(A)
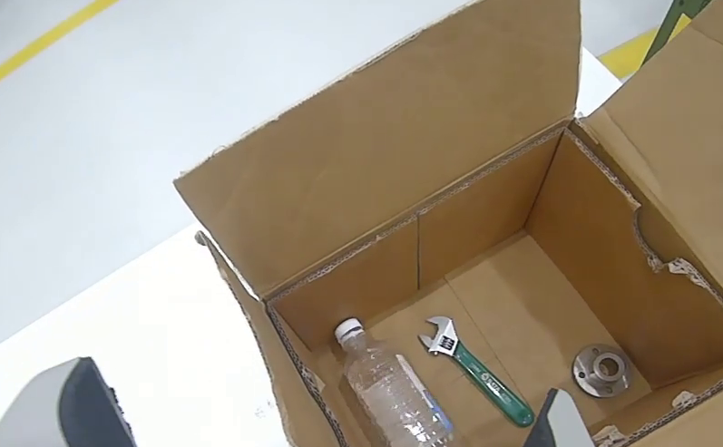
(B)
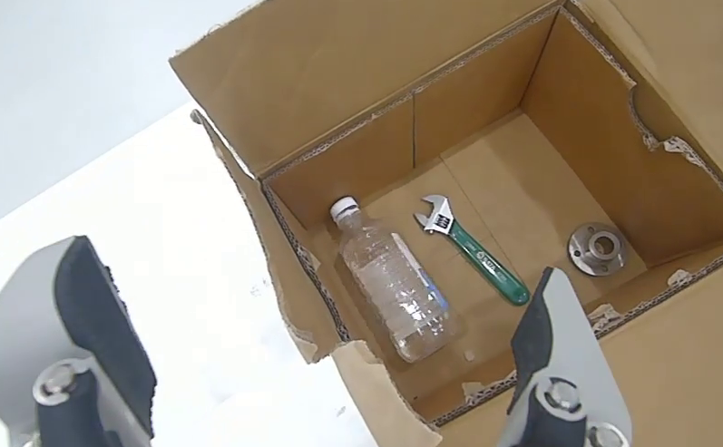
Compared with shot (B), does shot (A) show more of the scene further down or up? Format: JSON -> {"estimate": "up"}
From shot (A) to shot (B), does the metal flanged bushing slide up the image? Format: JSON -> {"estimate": "yes"}
